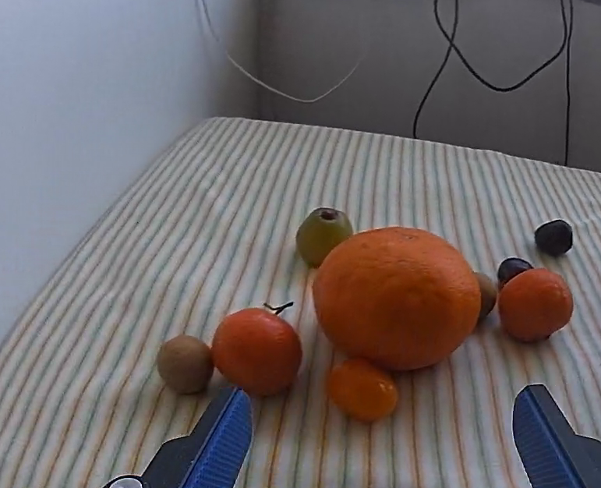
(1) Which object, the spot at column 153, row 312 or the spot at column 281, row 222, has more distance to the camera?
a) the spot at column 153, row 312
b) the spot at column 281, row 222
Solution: b) the spot at column 281, row 222
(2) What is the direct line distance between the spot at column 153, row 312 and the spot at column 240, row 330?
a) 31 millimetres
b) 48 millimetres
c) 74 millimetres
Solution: c) 74 millimetres
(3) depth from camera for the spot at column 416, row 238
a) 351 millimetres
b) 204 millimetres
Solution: b) 204 millimetres
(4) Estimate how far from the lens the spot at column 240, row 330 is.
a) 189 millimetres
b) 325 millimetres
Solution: a) 189 millimetres
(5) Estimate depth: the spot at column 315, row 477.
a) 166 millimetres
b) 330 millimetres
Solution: a) 166 millimetres
